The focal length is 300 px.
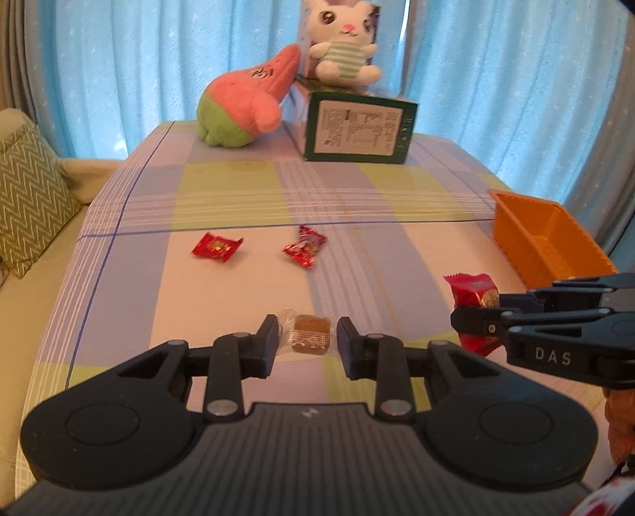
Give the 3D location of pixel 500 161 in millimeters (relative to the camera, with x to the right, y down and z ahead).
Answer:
(635, -297, 808)

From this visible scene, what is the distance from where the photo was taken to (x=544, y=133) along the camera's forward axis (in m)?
0.720

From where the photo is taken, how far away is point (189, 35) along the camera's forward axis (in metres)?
0.615

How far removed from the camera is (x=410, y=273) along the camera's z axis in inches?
12.71

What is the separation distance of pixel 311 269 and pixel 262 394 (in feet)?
0.470

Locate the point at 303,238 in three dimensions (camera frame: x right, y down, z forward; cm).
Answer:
(-0.6, -1.4, 32.4)

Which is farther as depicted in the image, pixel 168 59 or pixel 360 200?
pixel 168 59

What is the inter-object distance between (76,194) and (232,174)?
0.846 metres

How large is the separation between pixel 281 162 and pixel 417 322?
34.1cm

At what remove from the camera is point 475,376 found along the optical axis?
0.074 metres

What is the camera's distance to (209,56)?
2.181ft

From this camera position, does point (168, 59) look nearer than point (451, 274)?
No

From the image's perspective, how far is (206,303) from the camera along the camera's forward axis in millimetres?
261

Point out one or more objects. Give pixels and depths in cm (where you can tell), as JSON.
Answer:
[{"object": "clear-wrapped brown candy", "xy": [309, 332]}, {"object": "green box", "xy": [358, 131], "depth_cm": 48.1}, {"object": "pink-green plush", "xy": [244, 107], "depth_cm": 45.9}, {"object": "packet", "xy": [474, 301], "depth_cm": 18.0}, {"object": "bin", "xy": [539, 238]}, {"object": "white bunny plush", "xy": [343, 50], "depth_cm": 40.9}]

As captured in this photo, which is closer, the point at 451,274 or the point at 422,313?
the point at 422,313

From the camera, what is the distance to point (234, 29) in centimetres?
64.7

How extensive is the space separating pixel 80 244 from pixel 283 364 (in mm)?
288

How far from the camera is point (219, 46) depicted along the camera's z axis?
2.148ft
